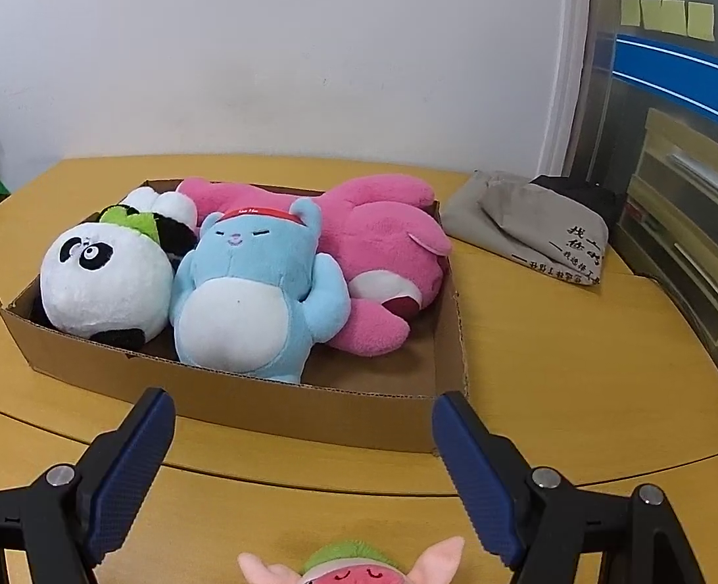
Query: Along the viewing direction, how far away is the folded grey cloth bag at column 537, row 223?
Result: 65.1 centimeters
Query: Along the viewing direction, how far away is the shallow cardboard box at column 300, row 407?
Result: 30.3 centimeters
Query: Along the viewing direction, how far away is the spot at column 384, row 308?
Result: 39.2 centimeters
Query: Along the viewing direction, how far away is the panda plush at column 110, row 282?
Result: 31.1 centimeters
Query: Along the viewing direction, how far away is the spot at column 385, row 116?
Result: 87.4 centimeters
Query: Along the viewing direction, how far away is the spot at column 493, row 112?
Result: 86.6 centimeters
